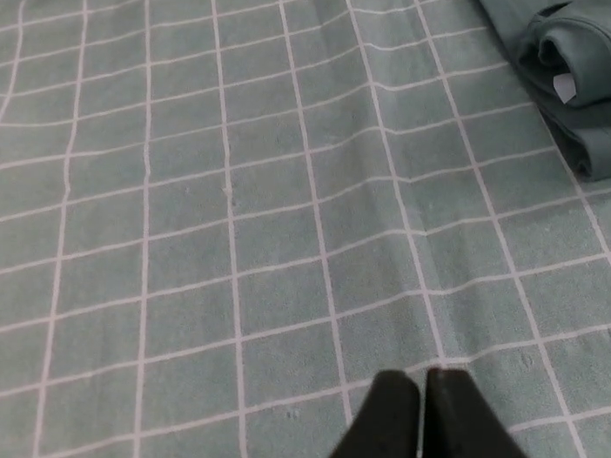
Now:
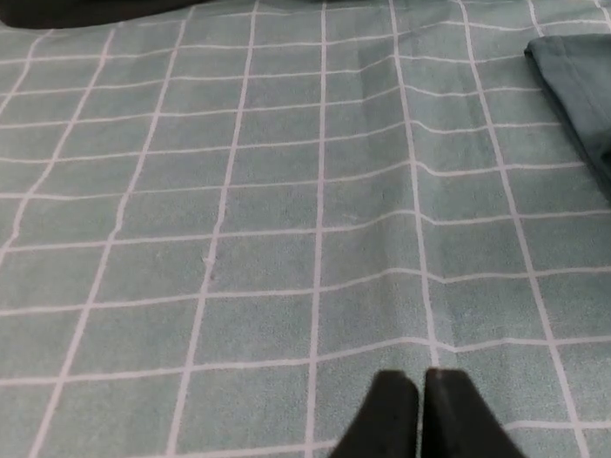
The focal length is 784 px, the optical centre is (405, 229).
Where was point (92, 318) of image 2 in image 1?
[152, 248]
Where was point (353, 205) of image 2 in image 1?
[330, 127]
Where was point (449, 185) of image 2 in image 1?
[403, 98]
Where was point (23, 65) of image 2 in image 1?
[17, 31]
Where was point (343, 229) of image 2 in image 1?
[326, 149]
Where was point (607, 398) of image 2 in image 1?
[535, 252]
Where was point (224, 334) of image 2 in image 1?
[254, 246]
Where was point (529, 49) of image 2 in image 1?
out of view
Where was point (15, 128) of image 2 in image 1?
[32, 94]
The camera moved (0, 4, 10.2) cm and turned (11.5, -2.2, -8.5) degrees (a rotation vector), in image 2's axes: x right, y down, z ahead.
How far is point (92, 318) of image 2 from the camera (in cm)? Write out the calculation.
Match in image 1: (152, 248)
Lens distortion: small
With the camera's turn undone = (152, 248) rotated by (-11.5, 2.2, 8.5) degrees = (168, 370)
Shift in x = 168 - 92 = 76 px
Pixels from centre = 168 - 405 = -237 px
Depth = (focal length * move right - pixels from centre * move ahead) / shift = (784 * 0 - (-237) * 10.2) / 76 = (0 - (-2417.4)) / 76 = 2417.4 / 76 = 31.8 cm
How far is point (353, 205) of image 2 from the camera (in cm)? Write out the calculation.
Match in image 1: (330, 127)
Lens distortion: small
With the camera's turn undone = (330, 127) rotated by (-11.5, 2.2, 8.5) degrees = (365, 277)
Shift in y = 277 - 205 = 72 px
Pixels from centre = 277 - 229 = 48 px
Depth = (focal length * move down - pixels from centre * move ahead) / shift = (784 * 4 - 48 * 10.2) / 72 = (3136 - 489.6) / 72 = 2646.4 / 72 = 36.8 cm
